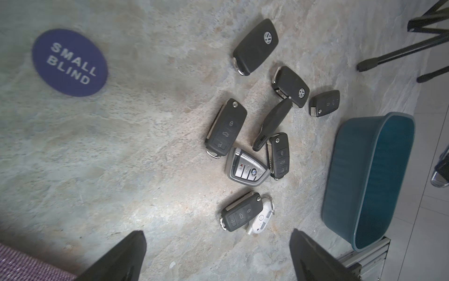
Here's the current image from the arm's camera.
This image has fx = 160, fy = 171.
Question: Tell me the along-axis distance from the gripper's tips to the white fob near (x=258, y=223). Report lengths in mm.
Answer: 102 mm

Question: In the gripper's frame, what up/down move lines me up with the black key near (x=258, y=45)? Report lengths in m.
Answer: up by 0.104 m

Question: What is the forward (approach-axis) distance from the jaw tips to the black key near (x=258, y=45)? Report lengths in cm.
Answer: 15.1 cm

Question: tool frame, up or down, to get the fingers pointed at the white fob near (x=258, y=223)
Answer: down

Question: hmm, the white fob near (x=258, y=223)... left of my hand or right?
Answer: right

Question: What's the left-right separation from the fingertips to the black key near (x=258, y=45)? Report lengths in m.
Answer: right by 0.046 m

